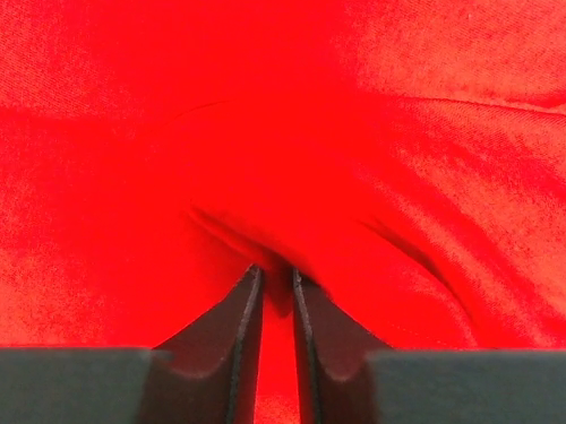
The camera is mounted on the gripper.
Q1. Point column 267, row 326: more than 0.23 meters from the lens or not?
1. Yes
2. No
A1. 2

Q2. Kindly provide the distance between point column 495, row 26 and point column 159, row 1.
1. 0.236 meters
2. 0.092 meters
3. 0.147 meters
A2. 2

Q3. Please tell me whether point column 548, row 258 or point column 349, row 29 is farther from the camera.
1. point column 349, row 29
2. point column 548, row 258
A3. 2

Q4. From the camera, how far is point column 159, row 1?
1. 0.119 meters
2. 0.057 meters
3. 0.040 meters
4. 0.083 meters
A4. 1

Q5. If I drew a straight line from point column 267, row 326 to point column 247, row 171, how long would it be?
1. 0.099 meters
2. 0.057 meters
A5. 2

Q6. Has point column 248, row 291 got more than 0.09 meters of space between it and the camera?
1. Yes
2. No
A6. 1

